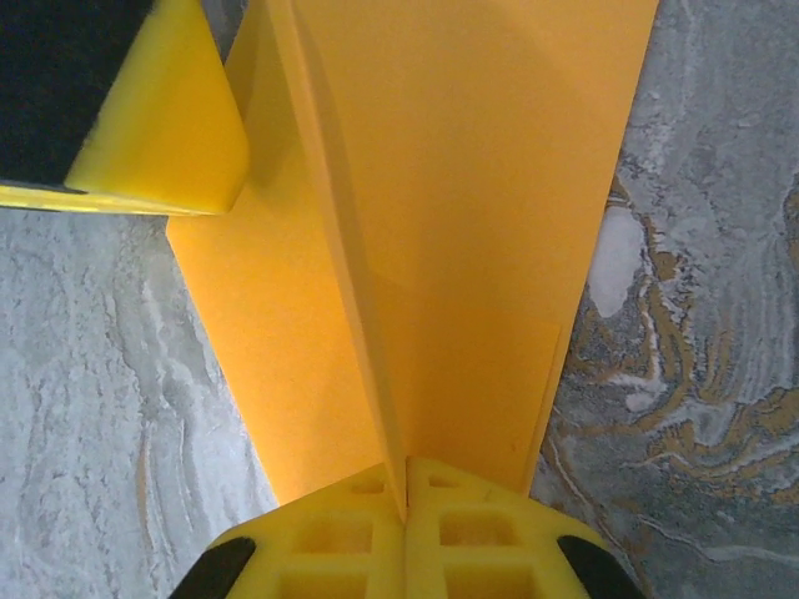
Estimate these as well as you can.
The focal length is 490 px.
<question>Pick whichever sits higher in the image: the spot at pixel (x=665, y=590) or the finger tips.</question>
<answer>the finger tips</answer>
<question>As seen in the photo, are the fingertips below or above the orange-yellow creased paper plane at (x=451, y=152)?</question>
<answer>below</answer>
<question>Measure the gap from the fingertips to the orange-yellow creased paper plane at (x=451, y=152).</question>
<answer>approx 6.6 cm</answer>
